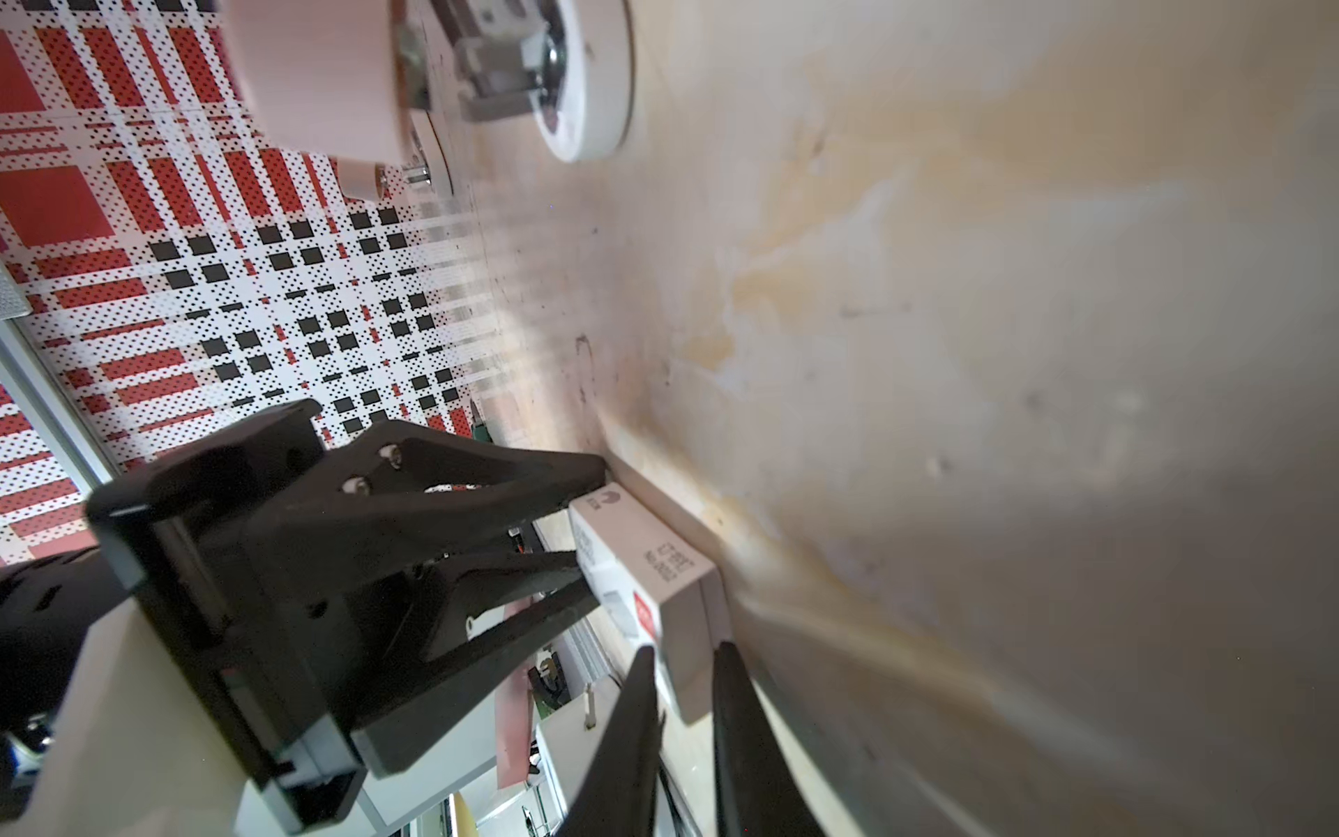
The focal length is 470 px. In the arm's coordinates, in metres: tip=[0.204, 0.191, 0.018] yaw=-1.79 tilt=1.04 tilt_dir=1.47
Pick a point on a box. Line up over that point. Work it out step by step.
Box: pixel (657, 588)
Going straight down, the gripper lands at: (678, 673)
Offset right in the image ≈ -0.008 m
Offset up in the image ≈ 0.016 m
Image right, in the arm's axes = (cos(yaw), sin(yaw)) = (cos(-1.79), sin(-1.79)) = (-0.217, -0.976)
Image up, in the arm's axes = (-sin(yaw), cos(yaw)) = (0.976, -0.217)
Move = offset right × image right + offset up × image up = -0.008 × (-0.217, -0.976) + 0.016 × (0.976, -0.217) = (0.017, 0.004) m
New position = tip + move = (0.204, 0.191) + (0.017, 0.004) = (0.221, 0.195) m
Length of the move = √(0.017² + 0.004²) = 0.017 m
Lined up before moving (within 0.02 m)? 0.017 < 0.02, so yes
